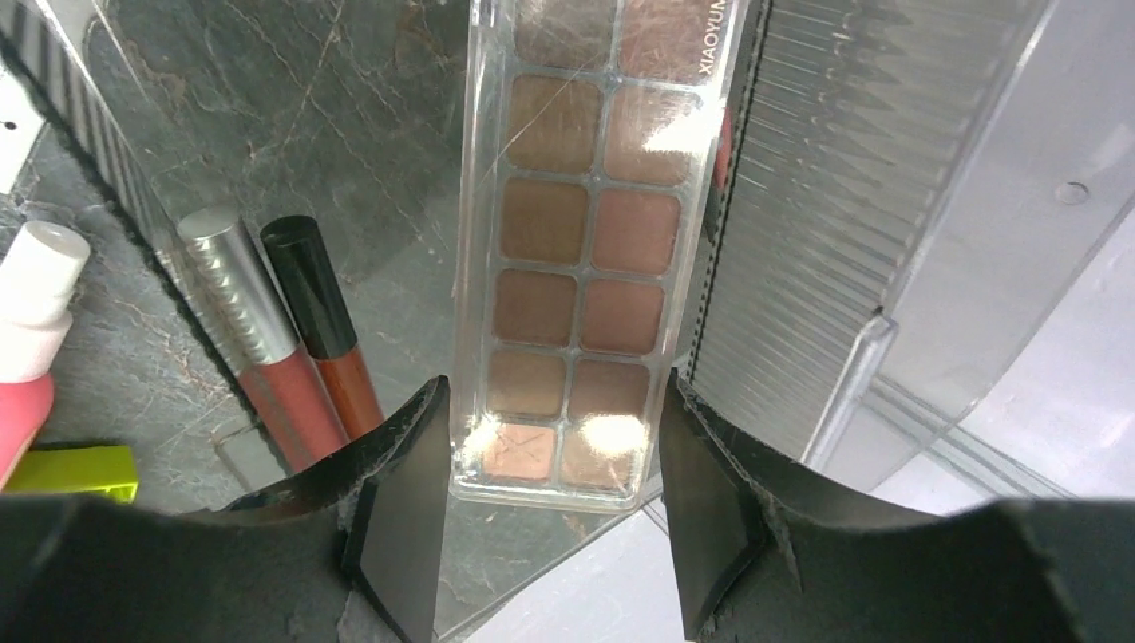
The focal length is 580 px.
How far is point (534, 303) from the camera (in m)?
0.134
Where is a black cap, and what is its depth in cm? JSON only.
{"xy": [289, 235], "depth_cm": 13.8}
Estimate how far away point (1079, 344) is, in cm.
42.2
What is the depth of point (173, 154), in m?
0.165
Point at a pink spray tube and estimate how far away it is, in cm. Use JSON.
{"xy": [40, 267], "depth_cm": 14.2}
